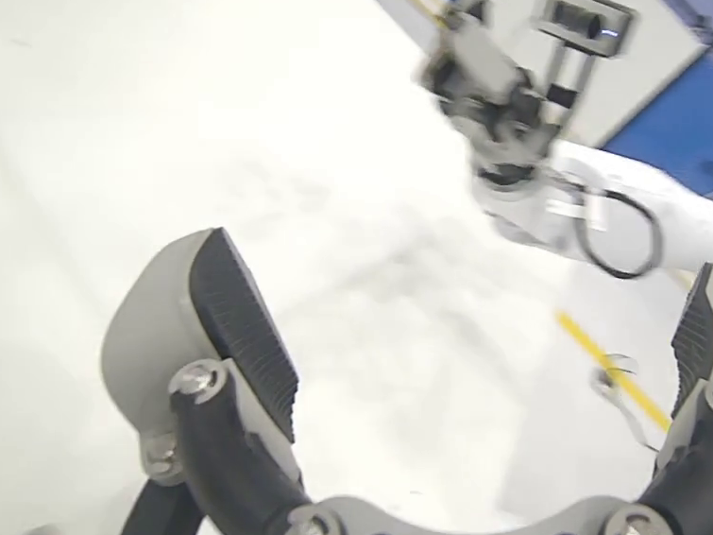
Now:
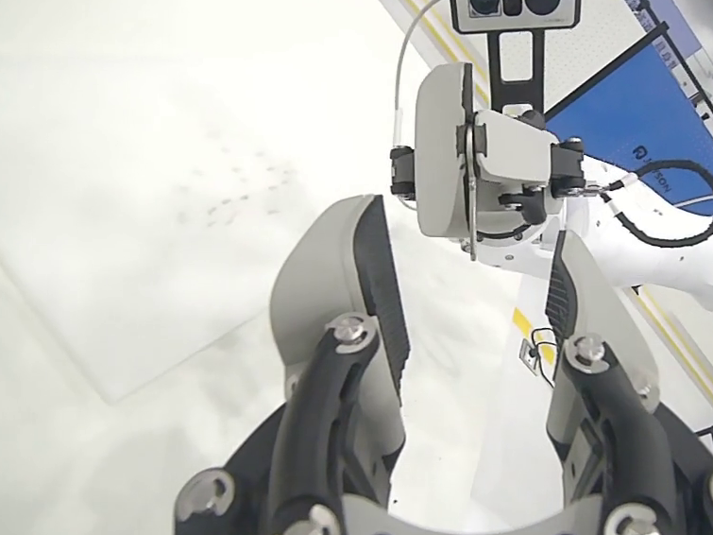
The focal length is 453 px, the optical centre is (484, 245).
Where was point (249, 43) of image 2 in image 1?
[289, 88]
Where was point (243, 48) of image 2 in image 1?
[283, 93]
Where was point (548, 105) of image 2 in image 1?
[608, 130]
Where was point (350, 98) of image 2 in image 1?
[384, 130]
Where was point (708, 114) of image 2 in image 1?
out of view
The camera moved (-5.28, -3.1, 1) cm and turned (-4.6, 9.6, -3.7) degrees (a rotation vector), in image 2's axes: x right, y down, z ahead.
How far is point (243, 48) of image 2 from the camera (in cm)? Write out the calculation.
Match in image 1: (283, 93)
Lens distortion: too large to triangulate
Depth ~ 40.0 cm
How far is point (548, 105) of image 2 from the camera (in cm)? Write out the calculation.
Match in image 1: (608, 130)
Lens distortion: small
Corrected for the turn = (608, 130) rotated by (4.6, -9.6, 3.7) degrees = (539, 101)
Parallax in x = 539 - 548 = -9 px, too small to triangulate
Depth ~ 312.7 cm
